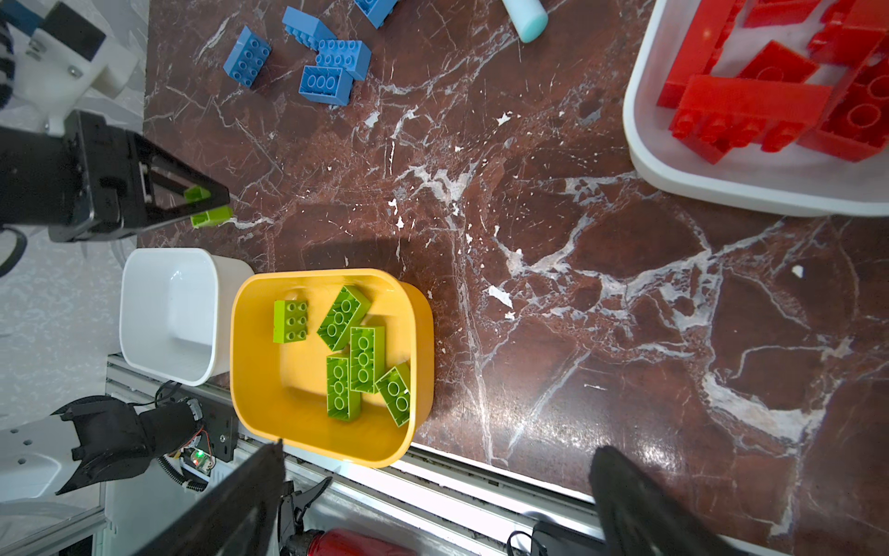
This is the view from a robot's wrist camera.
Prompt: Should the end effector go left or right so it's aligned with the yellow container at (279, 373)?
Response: Left.

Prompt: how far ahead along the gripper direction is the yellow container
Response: About 25.1 centimetres.

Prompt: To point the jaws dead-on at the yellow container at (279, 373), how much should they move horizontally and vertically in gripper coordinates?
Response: Left: 19.4 centimetres, down: 19.6 centimetres.

